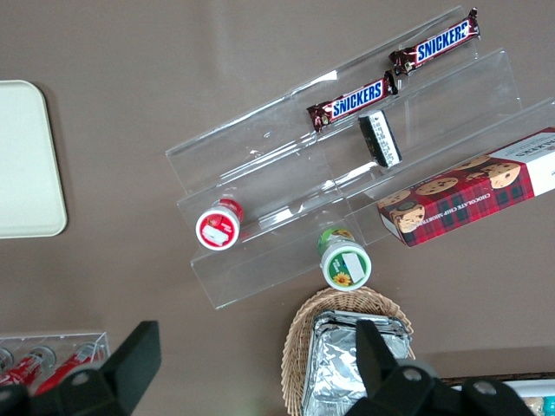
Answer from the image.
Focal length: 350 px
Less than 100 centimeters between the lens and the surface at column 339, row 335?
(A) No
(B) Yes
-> (B) Yes
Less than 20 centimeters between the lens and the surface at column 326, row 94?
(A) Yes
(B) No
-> (B) No
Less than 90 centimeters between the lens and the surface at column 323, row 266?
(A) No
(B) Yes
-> (B) Yes
